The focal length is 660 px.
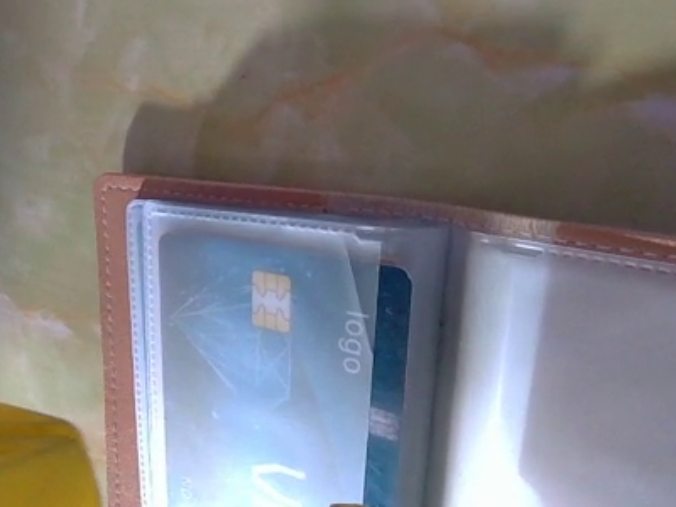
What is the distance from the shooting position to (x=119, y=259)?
0.157 m

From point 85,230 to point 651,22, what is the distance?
127mm

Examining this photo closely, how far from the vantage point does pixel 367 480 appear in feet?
0.396

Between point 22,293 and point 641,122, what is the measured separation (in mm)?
154

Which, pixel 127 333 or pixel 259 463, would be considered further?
pixel 127 333

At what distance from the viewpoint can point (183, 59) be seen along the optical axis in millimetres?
138

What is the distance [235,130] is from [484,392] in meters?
0.071

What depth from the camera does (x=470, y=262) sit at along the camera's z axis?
4.31 inches

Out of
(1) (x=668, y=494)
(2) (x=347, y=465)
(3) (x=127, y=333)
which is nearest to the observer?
(1) (x=668, y=494)

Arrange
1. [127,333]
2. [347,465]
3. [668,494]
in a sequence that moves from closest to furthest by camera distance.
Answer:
1. [668,494]
2. [347,465]
3. [127,333]

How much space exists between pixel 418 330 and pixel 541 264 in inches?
0.89

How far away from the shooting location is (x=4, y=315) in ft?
0.596

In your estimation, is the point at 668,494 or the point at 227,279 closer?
the point at 668,494

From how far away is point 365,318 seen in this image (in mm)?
115

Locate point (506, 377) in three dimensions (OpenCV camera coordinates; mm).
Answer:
(27, 20, 109)

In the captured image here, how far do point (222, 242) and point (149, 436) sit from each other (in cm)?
5.4

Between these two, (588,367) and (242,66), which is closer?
(588,367)

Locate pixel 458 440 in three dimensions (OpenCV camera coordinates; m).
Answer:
(0.021, 0.032, 0.114)

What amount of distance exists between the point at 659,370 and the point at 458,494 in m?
0.039

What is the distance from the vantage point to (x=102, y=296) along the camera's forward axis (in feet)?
0.530

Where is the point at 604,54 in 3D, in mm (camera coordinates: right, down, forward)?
(40, -30, 105)

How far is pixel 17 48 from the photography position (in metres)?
0.159

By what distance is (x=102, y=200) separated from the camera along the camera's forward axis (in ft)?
0.510
